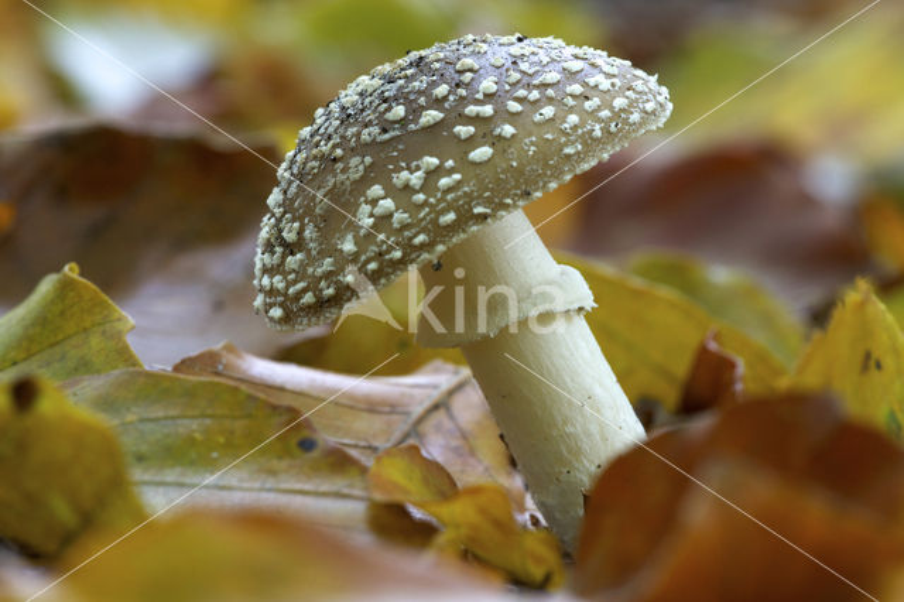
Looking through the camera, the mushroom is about 22.0 cm away.
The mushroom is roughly 7.7 cm across.
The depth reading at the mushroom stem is 25.1 cm.
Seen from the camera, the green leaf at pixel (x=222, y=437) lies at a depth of 22.4 cm.
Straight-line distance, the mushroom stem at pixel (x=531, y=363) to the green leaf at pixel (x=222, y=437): 5.9 cm.
